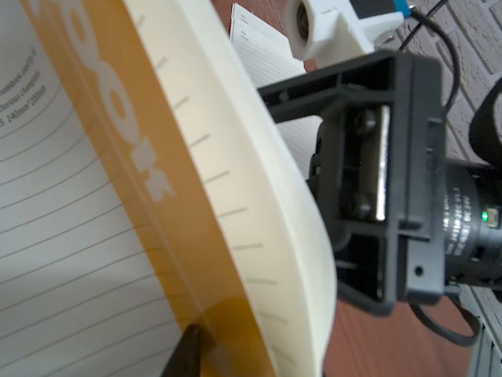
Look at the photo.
**How close are the fingertips to the lined page located at (x=47, y=330), distance-wise?**
It measures 8.1 cm.

